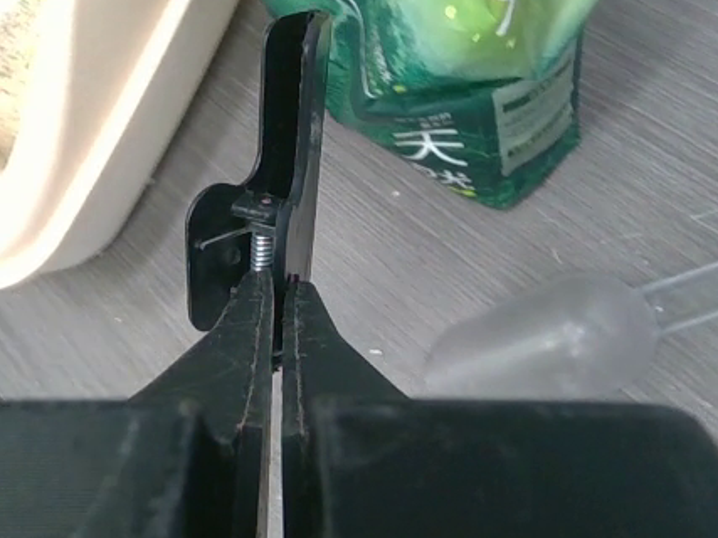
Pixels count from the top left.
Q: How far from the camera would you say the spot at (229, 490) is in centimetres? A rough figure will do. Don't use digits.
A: five centimetres
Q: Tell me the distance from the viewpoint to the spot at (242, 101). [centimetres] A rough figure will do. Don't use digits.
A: forty-three centimetres
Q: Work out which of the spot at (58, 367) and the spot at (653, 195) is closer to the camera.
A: the spot at (653, 195)
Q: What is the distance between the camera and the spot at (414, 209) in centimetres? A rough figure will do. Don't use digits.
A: thirty-nine centimetres
